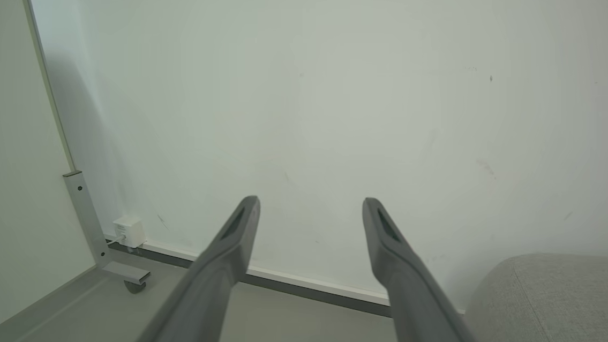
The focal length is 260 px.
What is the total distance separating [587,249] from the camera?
0.46 meters

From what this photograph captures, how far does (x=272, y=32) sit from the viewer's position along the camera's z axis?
56.2cm

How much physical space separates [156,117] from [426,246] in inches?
30.48

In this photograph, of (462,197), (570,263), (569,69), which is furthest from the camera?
(462,197)

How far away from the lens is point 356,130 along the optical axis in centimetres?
56.2

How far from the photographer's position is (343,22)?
50.8cm

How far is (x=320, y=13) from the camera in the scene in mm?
517

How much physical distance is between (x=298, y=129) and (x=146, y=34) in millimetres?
451

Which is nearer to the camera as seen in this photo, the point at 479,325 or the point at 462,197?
the point at 479,325

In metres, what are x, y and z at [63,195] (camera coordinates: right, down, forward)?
(-0.662, 0.068, 0.729)

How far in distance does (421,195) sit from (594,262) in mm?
285

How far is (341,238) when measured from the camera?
0.66 m

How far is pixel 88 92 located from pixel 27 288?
0.56 m

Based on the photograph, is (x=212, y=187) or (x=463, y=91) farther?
(x=212, y=187)

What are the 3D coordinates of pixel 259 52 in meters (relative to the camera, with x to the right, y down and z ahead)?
(-0.095, -0.254, 0.585)

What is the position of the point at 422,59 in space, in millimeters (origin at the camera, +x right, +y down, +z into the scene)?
(214, -201, 478)

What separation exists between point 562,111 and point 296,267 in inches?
26.67

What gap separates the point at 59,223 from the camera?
0.72 meters

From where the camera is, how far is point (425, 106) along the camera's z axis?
0.50m

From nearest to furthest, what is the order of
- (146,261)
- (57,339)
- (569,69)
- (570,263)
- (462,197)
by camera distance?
(570,263), (569,69), (462,197), (57,339), (146,261)

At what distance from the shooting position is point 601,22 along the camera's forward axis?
36.8 cm

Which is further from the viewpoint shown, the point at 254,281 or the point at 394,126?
the point at 254,281

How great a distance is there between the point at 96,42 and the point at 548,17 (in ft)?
3.33
